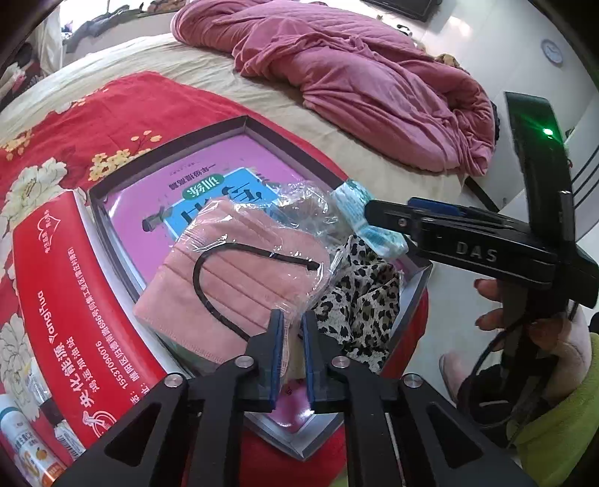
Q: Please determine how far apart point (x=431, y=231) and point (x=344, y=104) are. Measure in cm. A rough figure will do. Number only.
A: 35
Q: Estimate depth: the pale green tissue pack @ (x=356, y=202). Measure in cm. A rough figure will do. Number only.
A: 19
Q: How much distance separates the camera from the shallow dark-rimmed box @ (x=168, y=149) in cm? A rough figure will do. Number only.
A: 22
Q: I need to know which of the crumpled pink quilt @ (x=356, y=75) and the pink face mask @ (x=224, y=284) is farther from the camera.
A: crumpled pink quilt
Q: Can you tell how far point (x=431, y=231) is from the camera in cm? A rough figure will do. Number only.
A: 10
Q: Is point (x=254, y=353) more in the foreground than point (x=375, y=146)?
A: yes
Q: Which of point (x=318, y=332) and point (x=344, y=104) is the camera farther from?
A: point (x=344, y=104)
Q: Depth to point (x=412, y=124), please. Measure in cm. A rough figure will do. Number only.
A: 35
